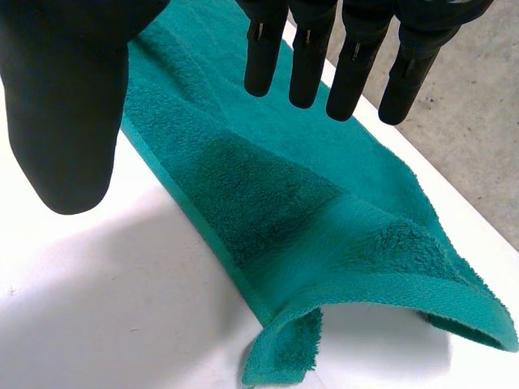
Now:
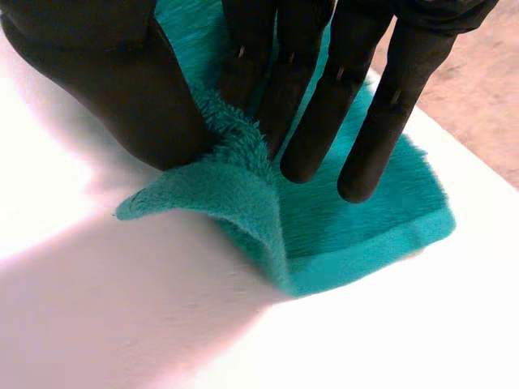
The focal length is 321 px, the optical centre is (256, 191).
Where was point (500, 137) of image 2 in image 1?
[471, 166]
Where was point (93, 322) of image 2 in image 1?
[87, 261]
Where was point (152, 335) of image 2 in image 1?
[124, 275]
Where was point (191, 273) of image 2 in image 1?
[158, 241]
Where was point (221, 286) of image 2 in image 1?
[179, 252]
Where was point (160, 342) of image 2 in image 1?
[130, 280]
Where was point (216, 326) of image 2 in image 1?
[170, 277]
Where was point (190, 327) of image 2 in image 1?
[151, 274]
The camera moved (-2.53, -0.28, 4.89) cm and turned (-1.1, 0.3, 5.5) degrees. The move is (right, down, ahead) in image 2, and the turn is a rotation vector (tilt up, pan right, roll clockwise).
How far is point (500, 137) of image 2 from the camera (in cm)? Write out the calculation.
In image 1: (471, 166)
Lens distortion: small
With the camera's turn undone = (471, 166) rotated by (1.1, -0.3, -5.5) degrees = (465, 139)
Disparity in x = 465 - 500 = -35 px
Pixels from centre = 465 - 256 = 209 px
Depth = (focal length · move right - pixels from centre · move ahead) / disparity = (321 · (-2.53) - 209 · 4.89) / (-35) = (-812.13 - 1022.01) / (-35) = -1834.14 / (-35) = 52.4 cm
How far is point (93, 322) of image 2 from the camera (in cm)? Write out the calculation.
In image 1: (87, 261)
Lens distortion: small
With the camera's turn undone = (87, 261) rotated by (1.1, -0.3, -5.5) degrees = (93, 271)
Disparity in y = 271 - 322 = -51 px
Pixels from centre = 271 - 191 = 80 px
Depth = (focal length · move down - pixels from centre · move ahead) / disparity = (321 · (-0.28) - 80 · 4.89) / (-51) = (-89.88 - 391.2) / (-51) = -481.08 / (-51) = 9.4 cm
